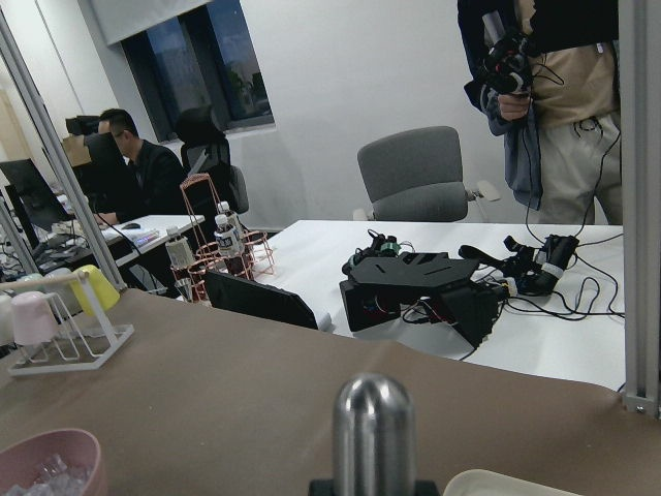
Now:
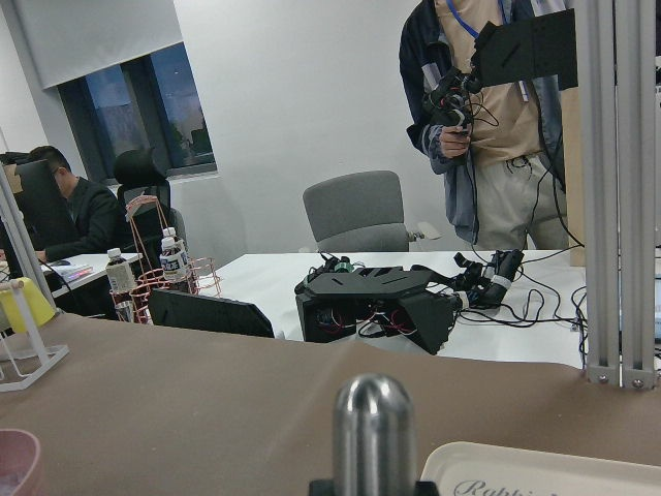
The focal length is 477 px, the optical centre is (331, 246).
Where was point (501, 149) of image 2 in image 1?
[569, 109]
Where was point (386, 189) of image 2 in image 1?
[444, 147]
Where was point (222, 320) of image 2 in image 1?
[269, 306]
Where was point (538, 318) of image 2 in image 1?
[591, 311]
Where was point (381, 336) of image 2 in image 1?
[425, 322]
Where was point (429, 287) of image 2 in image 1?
[476, 273]
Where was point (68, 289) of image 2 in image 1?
[138, 254]
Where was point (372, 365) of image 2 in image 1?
[405, 368]
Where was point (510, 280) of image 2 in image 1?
[562, 268]
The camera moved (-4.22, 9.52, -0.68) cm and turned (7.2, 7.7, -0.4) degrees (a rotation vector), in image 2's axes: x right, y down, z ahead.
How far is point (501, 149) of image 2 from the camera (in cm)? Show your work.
Match in image 1: (569, 109)
Lens distortion: small
With the camera's turn undone = (569, 109) rotated by (-7.2, -7.7, 0.4) degrees = (489, 179)
Parallax in y = 179 - 149 = 30 px
Pixels from centre = 179 - 246 = -67 px
Depth = (focal length × move down - pixels from centre × move ahead) / parallax = (477 × 9.52 - (-67) × (-0.68)) / 30 = (4541.04 - 45.56) / 30 = 4495.48 / 30 = 149.8 cm
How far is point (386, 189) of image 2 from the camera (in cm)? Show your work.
Match in image 1: (444, 147)
Lens distortion: small
With the camera's turn undone = (444, 147) rotated by (-7.2, -7.7, 0.4) degrees = (377, 210)
Parallax in y = 210 - 189 = 21 px
Pixels from centre = 210 - 246 = -36 px
Depth = (focal length × move down - pixels from centre × move ahead) / parallax = (477 × 9.52 - (-36) × (-0.68)) / 21 = (4541.04 - 24.48) / 21 = 4516.56 / 21 = 215.1 cm
